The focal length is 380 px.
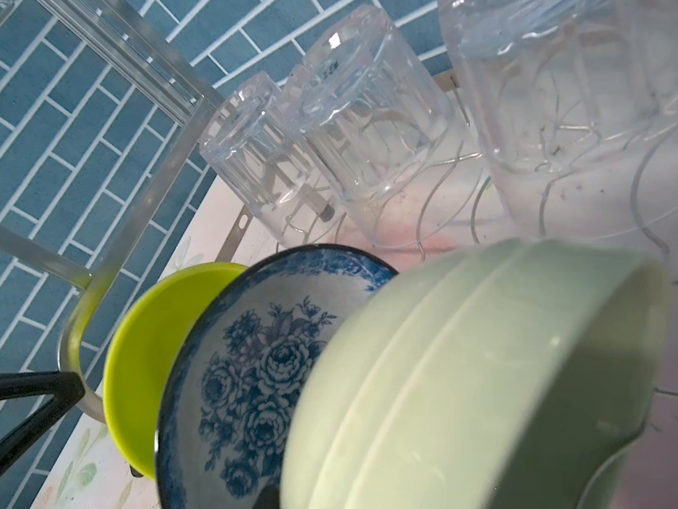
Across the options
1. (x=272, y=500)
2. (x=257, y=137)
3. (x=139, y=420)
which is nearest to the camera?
(x=272, y=500)

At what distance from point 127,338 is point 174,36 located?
0.529 metres

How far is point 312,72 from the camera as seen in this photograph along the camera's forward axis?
0.655 ft

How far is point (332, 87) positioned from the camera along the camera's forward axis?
0.606ft

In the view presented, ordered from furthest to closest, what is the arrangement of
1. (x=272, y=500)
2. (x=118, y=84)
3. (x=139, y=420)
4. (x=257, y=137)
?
(x=118, y=84) → (x=257, y=137) → (x=139, y=420) → (x=272, y=500)

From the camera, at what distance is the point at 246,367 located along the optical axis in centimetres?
13.8

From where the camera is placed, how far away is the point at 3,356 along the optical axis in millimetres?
534

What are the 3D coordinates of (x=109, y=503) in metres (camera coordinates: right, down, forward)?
(-0.243, 0.247, 0.382)

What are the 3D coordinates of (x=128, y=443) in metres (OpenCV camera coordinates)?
(-0.096, 0.081, 0.167)

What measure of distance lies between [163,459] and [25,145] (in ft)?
2.071

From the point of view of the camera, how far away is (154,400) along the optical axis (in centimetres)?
17.8

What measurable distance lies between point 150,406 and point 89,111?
59.7 cm

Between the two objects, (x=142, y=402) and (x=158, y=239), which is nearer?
(x=142, y=402)

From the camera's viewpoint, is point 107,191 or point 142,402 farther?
point 107,191

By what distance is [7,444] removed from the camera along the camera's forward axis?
20.9 cm

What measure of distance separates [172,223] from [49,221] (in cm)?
18.3

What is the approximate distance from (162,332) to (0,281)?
0.529 metres

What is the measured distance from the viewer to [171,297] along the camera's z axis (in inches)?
7.30

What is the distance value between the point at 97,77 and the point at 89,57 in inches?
1.04

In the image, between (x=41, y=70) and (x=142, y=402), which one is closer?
(x=142, y=402)

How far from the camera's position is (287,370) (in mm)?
143

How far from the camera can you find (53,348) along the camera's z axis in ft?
1.883

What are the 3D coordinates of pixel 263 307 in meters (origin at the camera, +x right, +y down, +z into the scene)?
(-0.028, 0.019, 0.141)
